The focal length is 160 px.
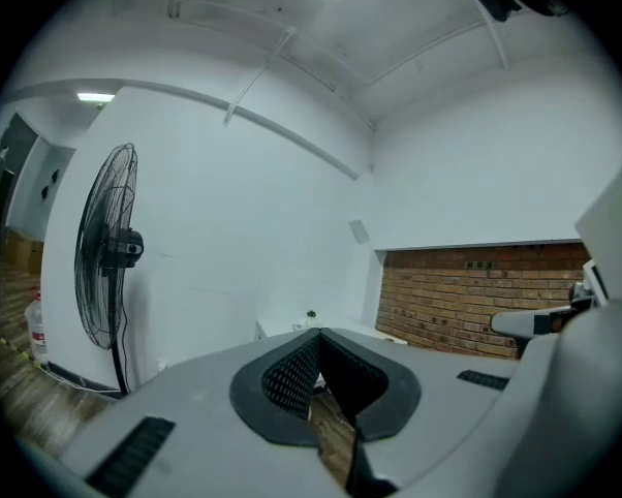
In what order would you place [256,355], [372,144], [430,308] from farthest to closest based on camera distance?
[372,144]
[430,308]
[256,355]

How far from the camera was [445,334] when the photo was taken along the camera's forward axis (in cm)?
74.6

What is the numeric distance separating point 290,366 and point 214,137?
47.93 inches

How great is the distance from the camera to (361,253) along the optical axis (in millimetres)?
1339

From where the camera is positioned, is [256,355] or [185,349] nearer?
[256,355]

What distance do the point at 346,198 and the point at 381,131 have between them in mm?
1040

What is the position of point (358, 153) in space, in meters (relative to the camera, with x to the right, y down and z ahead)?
(0.468, -0.969, 1.401)

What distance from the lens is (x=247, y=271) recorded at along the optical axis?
88.5cm

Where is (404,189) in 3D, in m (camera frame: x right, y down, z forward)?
(0.781, -0.505, 1.148)

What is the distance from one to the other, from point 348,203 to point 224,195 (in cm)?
101.1

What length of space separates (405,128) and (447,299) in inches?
63.62

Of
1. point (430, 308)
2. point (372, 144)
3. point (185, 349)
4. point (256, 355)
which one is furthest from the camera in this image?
point (372, 144)

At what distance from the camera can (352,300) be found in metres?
1.267

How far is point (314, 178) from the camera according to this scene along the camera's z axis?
118.3cm

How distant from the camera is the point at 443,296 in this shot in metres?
0.840

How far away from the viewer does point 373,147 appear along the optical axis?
1.537m

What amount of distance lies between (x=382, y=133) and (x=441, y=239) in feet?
4.575

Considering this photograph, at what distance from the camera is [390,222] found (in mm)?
1209

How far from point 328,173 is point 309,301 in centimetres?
106.0

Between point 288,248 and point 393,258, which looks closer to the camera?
point 288,248

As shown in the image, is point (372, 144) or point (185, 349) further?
point (372, 144)

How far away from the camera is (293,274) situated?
1.047 m

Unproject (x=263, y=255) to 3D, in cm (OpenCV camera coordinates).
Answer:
(-29.2, 4.1, 94.5)
